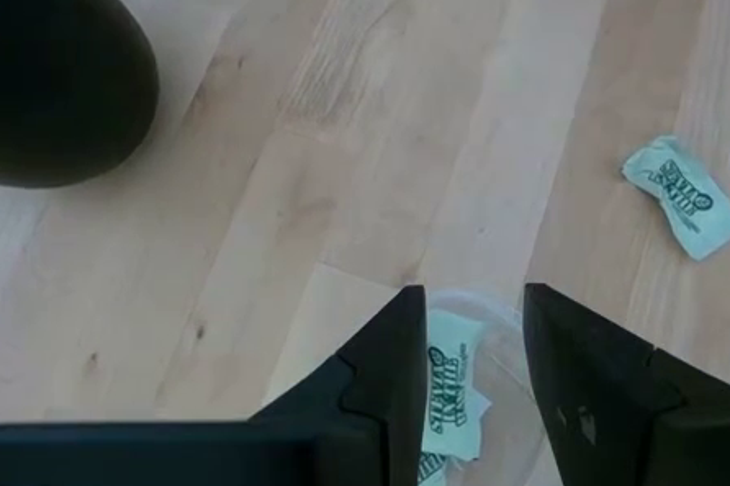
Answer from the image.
If I nudge the gripper to the left, will it move away from the dark green mug? Return a boolean.
Answer: False
What lateral direction should the gripper take to approach the pale green sachet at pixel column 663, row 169?
Answer: Right
Toward the pale green sachet, does the dark green mug need to move up or down in the image?
Answer: Down
